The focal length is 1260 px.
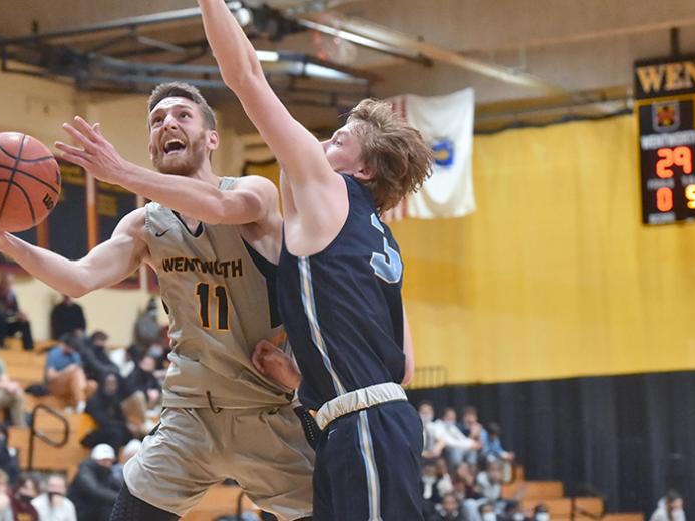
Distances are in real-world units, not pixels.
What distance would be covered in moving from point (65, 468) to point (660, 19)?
8.67m

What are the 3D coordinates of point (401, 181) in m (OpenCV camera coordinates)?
(0.19, -0.28, 4.45)

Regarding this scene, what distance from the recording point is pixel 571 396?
19.2 m

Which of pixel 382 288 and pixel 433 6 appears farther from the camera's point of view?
pixel 433 6

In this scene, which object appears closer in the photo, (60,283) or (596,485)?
(60,283)

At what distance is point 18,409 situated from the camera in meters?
14.4

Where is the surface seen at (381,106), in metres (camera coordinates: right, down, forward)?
(0.12, -0.55, 4.52)

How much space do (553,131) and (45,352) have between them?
321 inches

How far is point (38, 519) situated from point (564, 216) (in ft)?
33.3

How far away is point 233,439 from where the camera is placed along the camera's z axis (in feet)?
16.0

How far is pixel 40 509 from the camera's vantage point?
1166 cm

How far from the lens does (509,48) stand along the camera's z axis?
56.3ft

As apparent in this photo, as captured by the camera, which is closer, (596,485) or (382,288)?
(382,288)

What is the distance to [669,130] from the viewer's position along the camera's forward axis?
14459mm

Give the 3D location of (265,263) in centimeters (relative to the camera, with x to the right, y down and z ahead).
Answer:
(-32, 1, 485)

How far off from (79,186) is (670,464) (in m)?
9.45

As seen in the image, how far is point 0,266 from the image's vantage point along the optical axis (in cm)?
1683

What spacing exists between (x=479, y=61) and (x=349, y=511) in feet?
44.5

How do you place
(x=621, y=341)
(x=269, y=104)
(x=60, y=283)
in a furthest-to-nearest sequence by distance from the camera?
(x=621, y=341) → (x=60, y=283) → (x=269, y=104)

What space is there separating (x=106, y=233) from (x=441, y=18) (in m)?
5.63

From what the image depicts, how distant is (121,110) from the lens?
1839cm

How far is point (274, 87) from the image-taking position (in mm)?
18137

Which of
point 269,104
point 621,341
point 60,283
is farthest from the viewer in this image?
point 621,341
